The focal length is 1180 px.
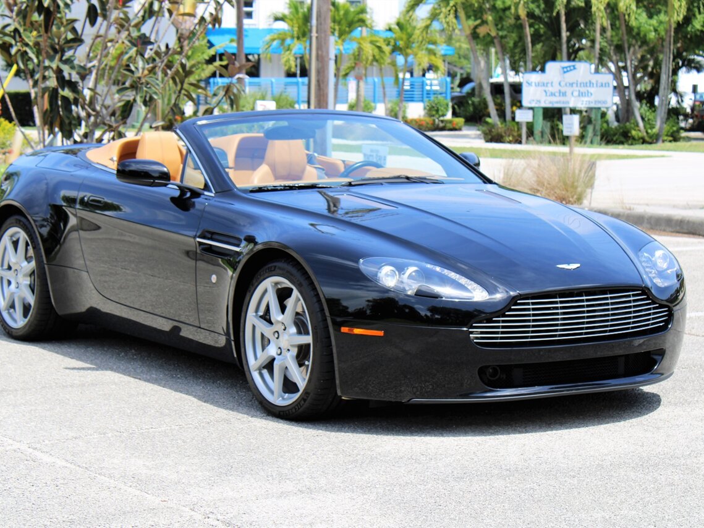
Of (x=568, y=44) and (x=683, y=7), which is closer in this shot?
(x=683, y=7)

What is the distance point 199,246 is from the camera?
5.70m

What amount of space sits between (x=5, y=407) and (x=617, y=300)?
2.83 metres

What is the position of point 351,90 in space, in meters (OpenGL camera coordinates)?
(-0.03, 8.34, -56.91)

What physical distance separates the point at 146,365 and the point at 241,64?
8.92 m

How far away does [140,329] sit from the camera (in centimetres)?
631

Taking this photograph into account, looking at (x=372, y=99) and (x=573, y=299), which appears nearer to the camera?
(x=573, y=299)

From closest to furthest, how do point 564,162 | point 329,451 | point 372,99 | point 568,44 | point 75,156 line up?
1. point 329,451
2. point 75,156
3. point 564,162
4. point 568,44
5. point 372,99

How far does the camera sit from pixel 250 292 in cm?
539

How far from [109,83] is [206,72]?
26.9 m

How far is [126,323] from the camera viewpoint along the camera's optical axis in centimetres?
641

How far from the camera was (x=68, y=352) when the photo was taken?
685 centimetres

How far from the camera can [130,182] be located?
20.5 feet

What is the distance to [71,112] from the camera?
13568mm

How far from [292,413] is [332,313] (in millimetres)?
537

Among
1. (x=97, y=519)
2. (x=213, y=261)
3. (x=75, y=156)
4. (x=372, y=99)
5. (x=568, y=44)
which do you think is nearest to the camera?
(x=97, y=519)

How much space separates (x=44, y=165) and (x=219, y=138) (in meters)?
1.50

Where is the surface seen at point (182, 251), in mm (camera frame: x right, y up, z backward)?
(-834, 62, -5818)

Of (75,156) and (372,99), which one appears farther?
(372,99)

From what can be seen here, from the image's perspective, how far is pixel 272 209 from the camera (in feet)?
18.1

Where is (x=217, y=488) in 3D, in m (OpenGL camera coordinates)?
(-0.48, -0.80, -4.23)

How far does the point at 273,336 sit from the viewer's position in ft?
17.3

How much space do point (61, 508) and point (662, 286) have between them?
2.78 m
